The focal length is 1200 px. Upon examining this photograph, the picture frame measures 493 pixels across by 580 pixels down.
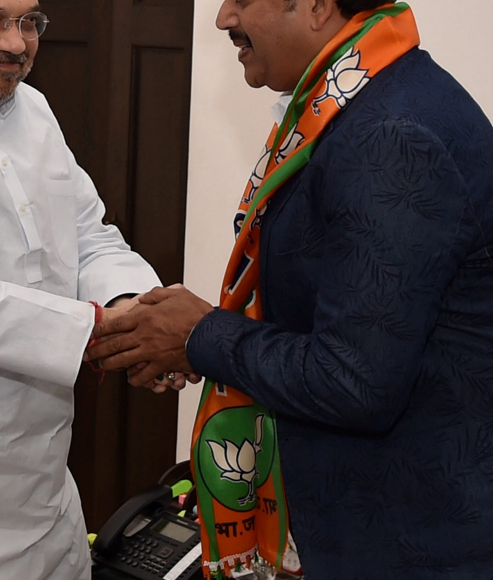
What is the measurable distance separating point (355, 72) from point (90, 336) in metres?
0.72

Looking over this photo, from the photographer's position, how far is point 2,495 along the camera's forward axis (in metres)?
2.19

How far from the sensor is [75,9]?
409cm

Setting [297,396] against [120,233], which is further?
[120,233]

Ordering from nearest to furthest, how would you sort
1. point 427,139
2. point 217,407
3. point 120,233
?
point 427,139 < point 217,407 < point 120,233

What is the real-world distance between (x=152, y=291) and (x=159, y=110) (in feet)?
6.00

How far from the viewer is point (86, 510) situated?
4224 millimetres

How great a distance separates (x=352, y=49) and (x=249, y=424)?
61cm

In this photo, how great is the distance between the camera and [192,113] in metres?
3.56

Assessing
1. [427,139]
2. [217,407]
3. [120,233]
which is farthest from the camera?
[120,233]

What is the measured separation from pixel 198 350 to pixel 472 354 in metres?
0.41

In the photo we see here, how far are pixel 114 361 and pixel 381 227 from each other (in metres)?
0.75

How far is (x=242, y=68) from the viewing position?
11.2 feet

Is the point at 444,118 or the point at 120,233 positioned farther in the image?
the point at 120,233

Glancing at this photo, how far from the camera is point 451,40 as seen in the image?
2.97 m

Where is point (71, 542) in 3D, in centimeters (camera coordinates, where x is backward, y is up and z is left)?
(-237, -50, 35)

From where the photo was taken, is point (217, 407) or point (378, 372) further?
point (217, 407)

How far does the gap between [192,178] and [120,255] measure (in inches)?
45.1

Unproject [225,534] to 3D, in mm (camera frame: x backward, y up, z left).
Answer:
(-1960, -398, 34)

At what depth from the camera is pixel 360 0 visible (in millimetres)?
1779

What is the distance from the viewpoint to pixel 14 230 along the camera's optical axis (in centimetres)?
219

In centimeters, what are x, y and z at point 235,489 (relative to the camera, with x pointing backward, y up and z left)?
(-193, -32, 2)

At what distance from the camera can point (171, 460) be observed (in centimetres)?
388
